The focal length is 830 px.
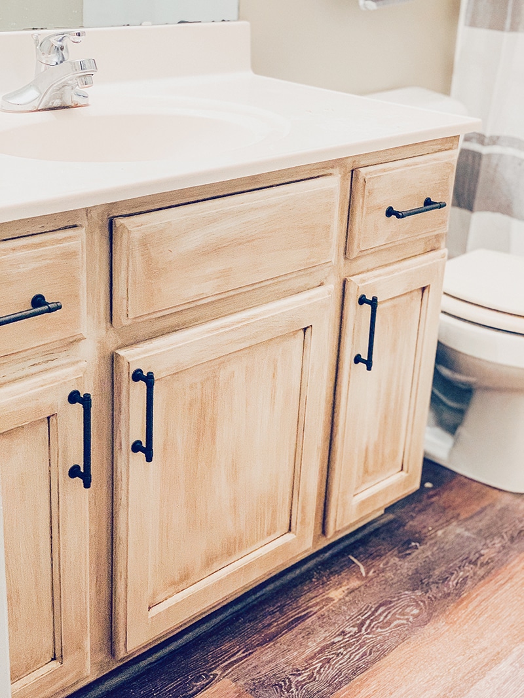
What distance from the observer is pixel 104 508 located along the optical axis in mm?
1127

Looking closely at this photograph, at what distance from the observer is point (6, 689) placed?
3.27ft

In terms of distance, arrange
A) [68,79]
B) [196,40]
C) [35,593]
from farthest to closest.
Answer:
1. [196,40]
2. [68,79]
3. [35,593]

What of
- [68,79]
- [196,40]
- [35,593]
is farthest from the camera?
[196,40]

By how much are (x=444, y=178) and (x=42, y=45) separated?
689 millimetres

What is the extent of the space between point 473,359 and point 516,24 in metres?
0.84

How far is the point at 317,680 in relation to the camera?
1.34 m

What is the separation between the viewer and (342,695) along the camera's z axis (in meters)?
1.31

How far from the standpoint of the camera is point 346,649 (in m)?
1.41

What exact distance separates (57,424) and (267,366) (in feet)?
1.18

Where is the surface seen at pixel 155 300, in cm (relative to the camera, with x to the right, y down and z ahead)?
(-14, -6, 106)

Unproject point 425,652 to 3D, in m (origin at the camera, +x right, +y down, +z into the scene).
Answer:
(0.28, 0.51, 1.41)

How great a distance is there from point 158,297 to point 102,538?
35cm

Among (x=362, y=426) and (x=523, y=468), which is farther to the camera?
(x=523, y=468)

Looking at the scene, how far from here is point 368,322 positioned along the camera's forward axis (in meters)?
1.41

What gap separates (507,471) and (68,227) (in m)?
1.28

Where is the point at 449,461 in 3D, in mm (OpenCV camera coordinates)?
(445, 267, 1974)

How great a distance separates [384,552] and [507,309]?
1.81 feet

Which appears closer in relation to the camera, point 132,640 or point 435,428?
point 132,640

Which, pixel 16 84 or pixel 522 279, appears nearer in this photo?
pixel 16 84

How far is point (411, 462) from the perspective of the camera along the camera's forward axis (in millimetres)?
1645

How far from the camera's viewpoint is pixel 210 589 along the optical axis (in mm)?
1311

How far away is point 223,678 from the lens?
133 cm
